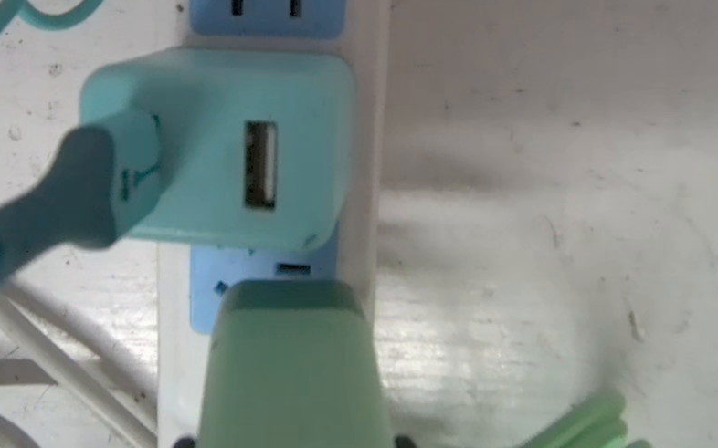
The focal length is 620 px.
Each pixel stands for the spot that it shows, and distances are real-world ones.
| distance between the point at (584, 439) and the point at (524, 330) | 28 millimeters. |
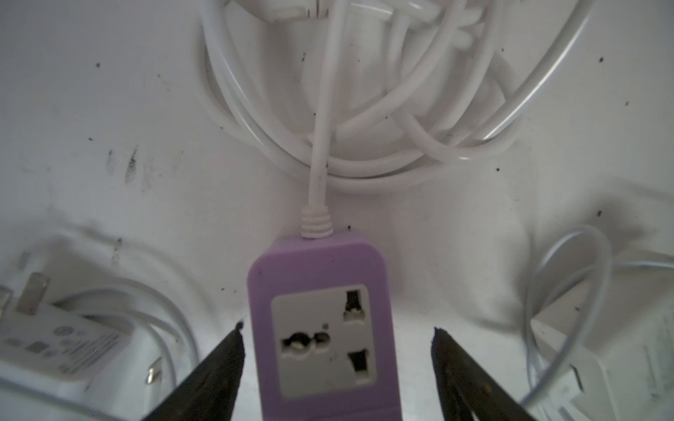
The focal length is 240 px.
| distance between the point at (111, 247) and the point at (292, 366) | 96 millimeters. |
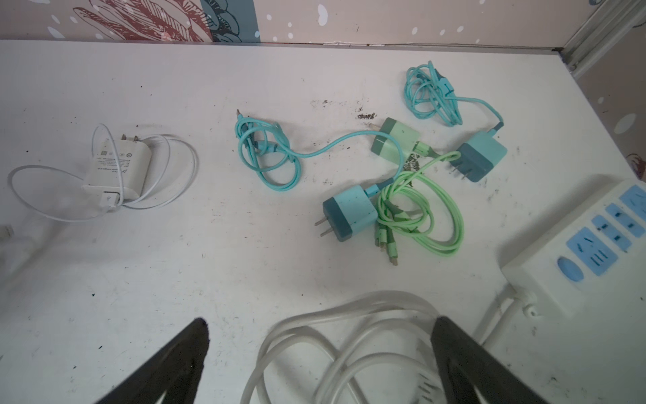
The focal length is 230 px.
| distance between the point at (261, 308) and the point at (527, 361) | 244 millimeters. |
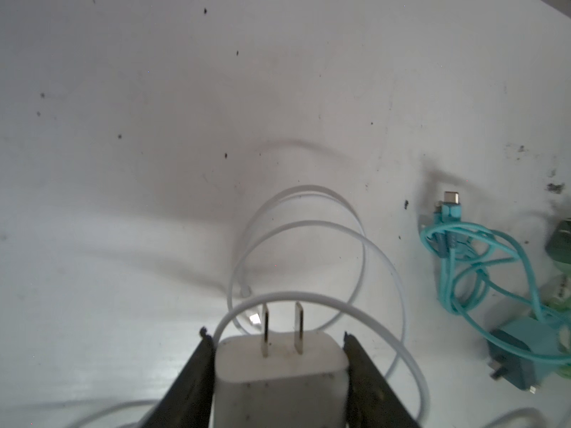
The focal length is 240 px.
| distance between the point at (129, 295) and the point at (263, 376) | 100 millimeters. |
